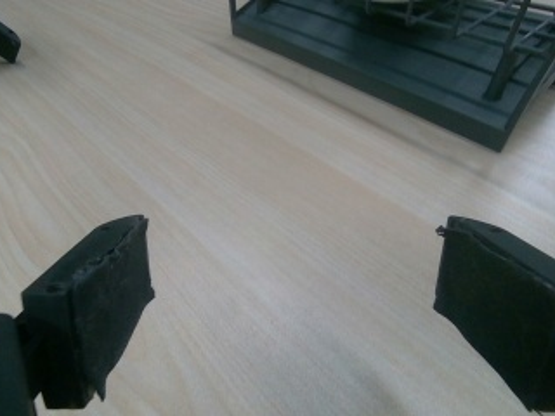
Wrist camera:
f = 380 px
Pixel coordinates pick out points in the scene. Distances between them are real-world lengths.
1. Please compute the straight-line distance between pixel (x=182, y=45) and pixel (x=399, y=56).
About 0.173 metres apart.
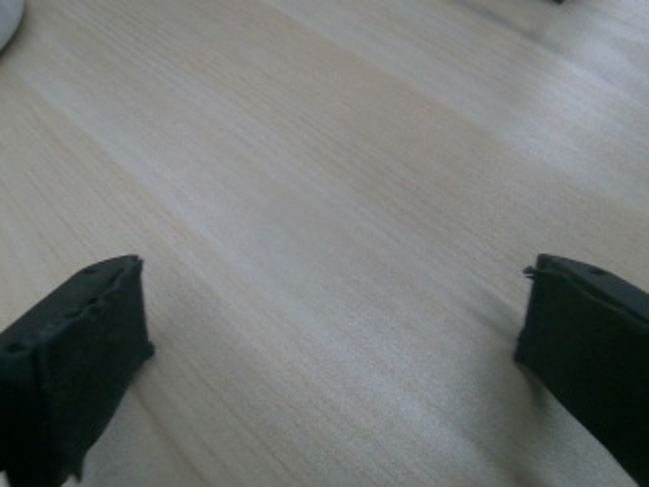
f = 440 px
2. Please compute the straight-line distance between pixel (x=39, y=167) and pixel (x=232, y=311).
About 0.073 metres apart.
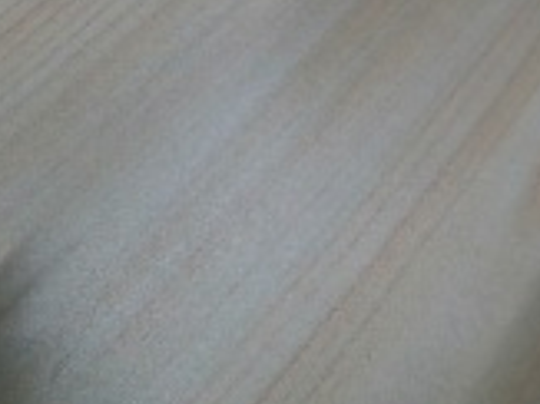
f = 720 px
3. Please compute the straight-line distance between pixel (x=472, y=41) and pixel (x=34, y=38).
About 0.075 metres apart.
